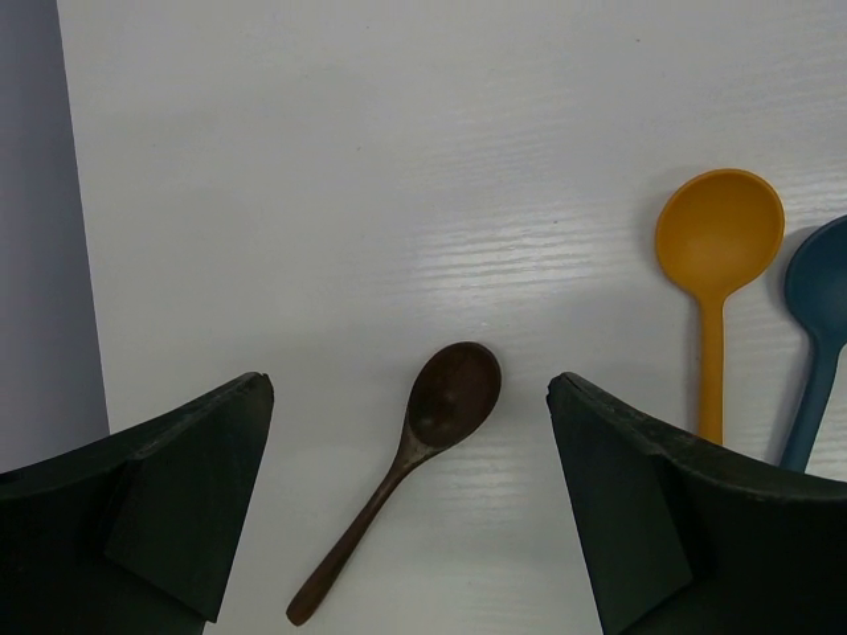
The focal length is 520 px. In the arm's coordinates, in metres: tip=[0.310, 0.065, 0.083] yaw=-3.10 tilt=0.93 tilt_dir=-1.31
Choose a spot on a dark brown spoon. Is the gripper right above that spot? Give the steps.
Dark brown spoon: at (454, 396)
Spot straight below the gripper: (452, 367)
Offset right in the picture ≈ 0.001 m
Offset up in the picture ≈ -0.011 m
Picture right, in the arm's axes = (cos(yaw), sin(yaw)) = (cos(-3.10), sin(-3.10)) = (-0.999, -0.042)
Picture up, in the arm's axes = (-sin(yaw), cos(yaw)) = (0.042, -0.999)
Move = offset right × picture right + offset up × picture up = 0.001 × (-0.999, -0.042) + (-0.011) × (0.042, -0.999) = (-0.001, 0.011) m
Target = tip + move = (0.310, 0.065) + (-0.001, 0.011) = (0.309, 0.076) m
Length of the move = √((-0.001)² + 0.011²) = 0.011 m
Lined up (within 0.02 m)? 0.011 < 0.02, so yes
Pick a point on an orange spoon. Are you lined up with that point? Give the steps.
Orange spoon: at (721, 224)
Spot straight below the gripper: (452, 367)
Offset right in the picture ≈ 0.097 m
Offset up in the picture ≈ 0.051 m
Picture right, in the arm's axes = (cos(yaw), sin(yaw)) = (cos(-3.10), sin(-3.10)) = (-0.999, -0.042)
Picture up, in the arm's axes = (-sin(yaw), cos(yaw)) = (0.042, -0.999)
Move = offset right × picture right + offset up × picture up = 0.097 × (-0.999, -0.042) + 0.051 × (0.042, -0.999) = (-0.095, -0.055) m
Target = tip + move = (0.310, 0.065) + (-0.095, -0.055) = (0.215, 0.010) m
Length of the move = √((-0.095)² + (-0.055)²) = 0.110 m
Lined up (within 0.02 m)? 0.110 ≥ 0.02, so no
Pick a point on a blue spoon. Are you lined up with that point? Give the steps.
Blue spoon: at (815, 274)
Spot straight below the gripper: (452, 367)
Offset right in the picture ≈ 0.125 m
Offset up in the picture ≈ 0.033 m
Picture right, in the arm's axes = (cos(yaw), sin(yaw)) = (cos(-3.10), sin(-3.10)) = (-0.999, -0.042)
Picture up, in the arm's axes = (-sin(yaw), cos(yaw)) = (0.042, -0.999)
Move = offset right × picture right + offset up × picture up = 0.125 × (-0.999, -0.042) + 0.033 × (0.042, -0.999) = (-0.123, -0.038) m
Target = tip + move = (0.310, 0.065) + (-0.123, -0.038) = (0.187, 0.027) m
Length of the move = √((-0.123)² + (-0.038)²) = 0.129 m
Lined up (within 0.02 m)? 0.129 ≥ 0.02, so no
